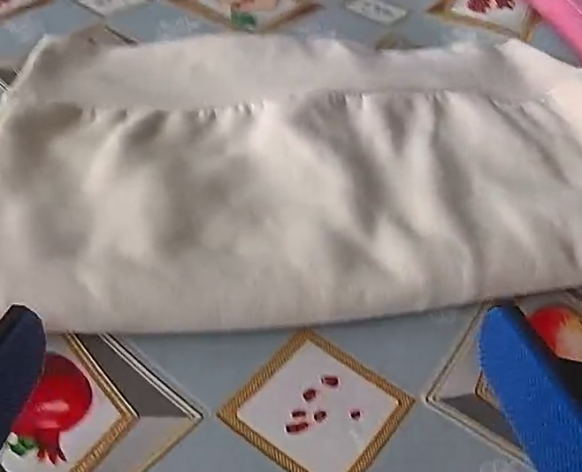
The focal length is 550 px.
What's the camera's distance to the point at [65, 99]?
That's 33.5 centimetres.
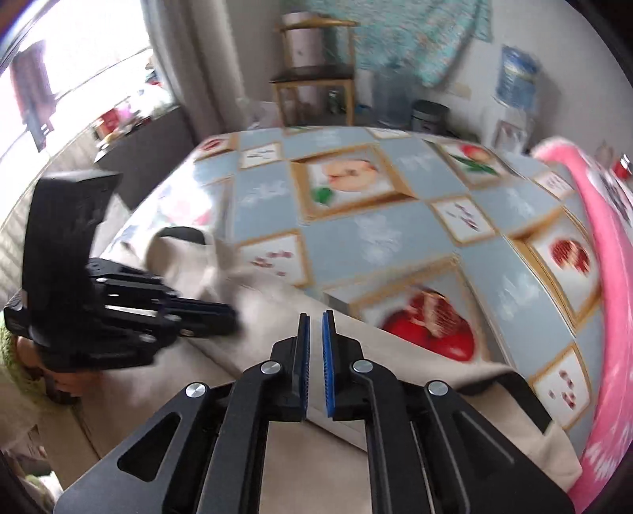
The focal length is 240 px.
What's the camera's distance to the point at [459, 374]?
That's 11.7 centimetres.
